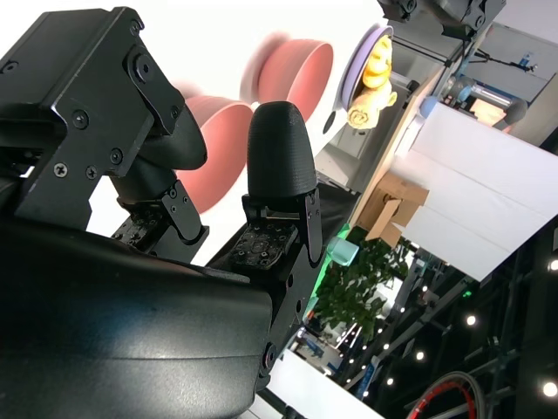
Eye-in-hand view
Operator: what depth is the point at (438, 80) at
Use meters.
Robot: about 1.943 m
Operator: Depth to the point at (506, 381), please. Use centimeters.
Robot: about 307.8 cm
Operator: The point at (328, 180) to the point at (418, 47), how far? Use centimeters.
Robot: about 131.0 cm
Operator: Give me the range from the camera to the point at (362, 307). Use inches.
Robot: about 150.3 in
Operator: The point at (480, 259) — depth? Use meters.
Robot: about 2.185 m
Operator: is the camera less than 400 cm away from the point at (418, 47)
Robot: yep
